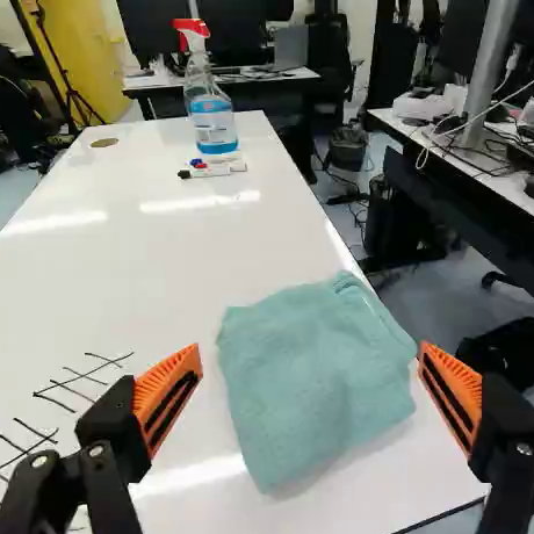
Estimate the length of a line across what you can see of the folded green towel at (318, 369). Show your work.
Actual size ≈ 17.1 cm
Opposite edges: (291, 287), (346, 453)
Size in pixels = √((346 - 291)² + (453 - 287)²) = 175 px
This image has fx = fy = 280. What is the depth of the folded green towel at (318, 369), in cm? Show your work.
Distance = focal length × actual size / size in pixels = 280 × 17.1 / 175 = 27.4 cm
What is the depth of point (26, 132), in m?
2.484
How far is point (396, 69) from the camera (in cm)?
285.0
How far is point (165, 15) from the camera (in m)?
1.429
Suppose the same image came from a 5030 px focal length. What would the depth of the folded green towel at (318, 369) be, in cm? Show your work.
Distance = focal length × actual size / size in pixels = 5030 × 17.1 / 175 = 491.5 cm
